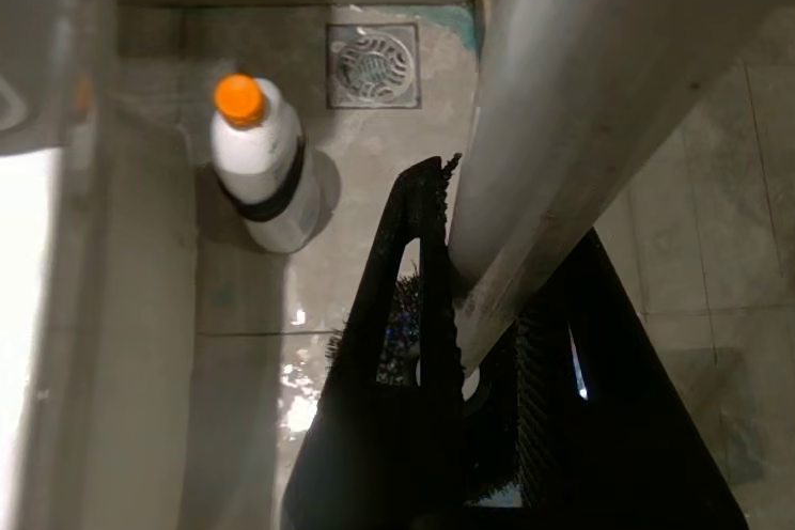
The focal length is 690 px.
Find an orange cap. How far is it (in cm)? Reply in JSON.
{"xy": [239, 100], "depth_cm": 45.8}
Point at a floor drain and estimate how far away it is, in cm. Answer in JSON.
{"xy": [372, 65], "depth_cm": 77.3}
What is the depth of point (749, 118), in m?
0.77
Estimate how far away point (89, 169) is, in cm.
31.0
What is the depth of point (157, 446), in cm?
57.5
